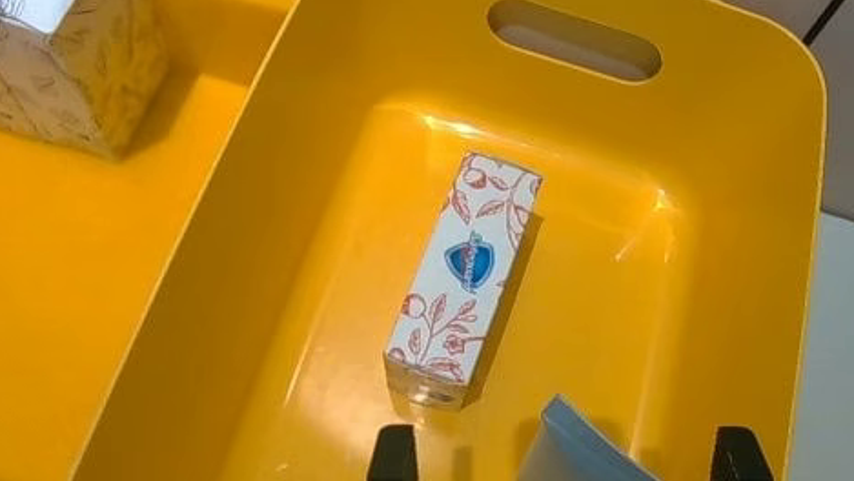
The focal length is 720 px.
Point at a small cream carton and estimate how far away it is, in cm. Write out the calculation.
Location: (448, 310)
Endpoints: (419, 264), (500, 298)
Span in the image = sqrt((500 - 419)^2 + (298 - 264)^2) = 88 px
Real span ≈ 3.5 cm
Depth = focal length * real span / span in the image = 720 * 3.5 / 88 = 28.6 cm
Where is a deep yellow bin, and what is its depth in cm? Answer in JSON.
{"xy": [658, 314], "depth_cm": 36.7}
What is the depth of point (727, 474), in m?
0.159
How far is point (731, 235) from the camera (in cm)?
32.9
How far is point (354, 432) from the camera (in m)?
0.329
